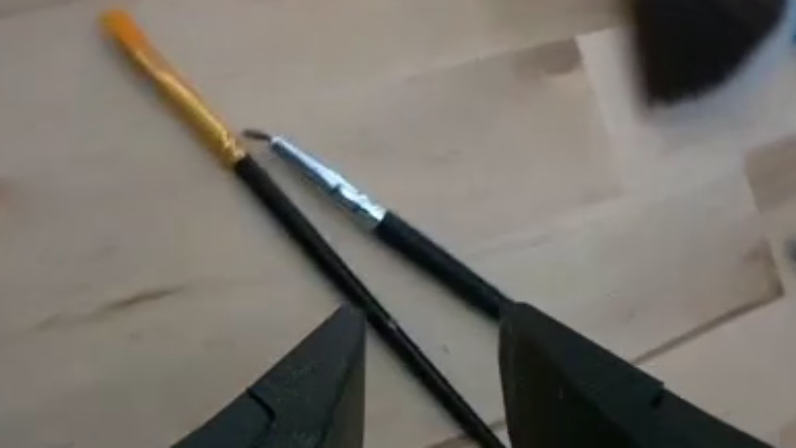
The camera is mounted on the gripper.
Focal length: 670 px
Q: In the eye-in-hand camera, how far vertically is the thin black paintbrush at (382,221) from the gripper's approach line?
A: Up: 0.2 centimetres
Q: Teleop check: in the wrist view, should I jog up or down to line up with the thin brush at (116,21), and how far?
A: Up: 4.6 centimetres
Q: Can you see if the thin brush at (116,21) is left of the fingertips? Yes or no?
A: Yes
